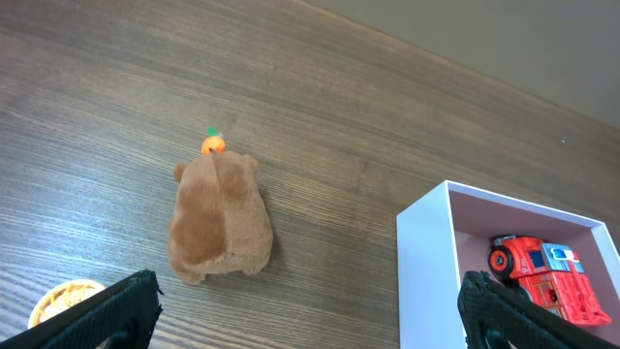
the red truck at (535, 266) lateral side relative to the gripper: right
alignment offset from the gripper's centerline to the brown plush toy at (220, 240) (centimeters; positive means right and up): (-6, -7)
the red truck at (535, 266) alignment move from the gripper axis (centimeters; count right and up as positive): (23, -15)
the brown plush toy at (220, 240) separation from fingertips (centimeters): 14
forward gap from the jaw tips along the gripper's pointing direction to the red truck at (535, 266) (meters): 0.18
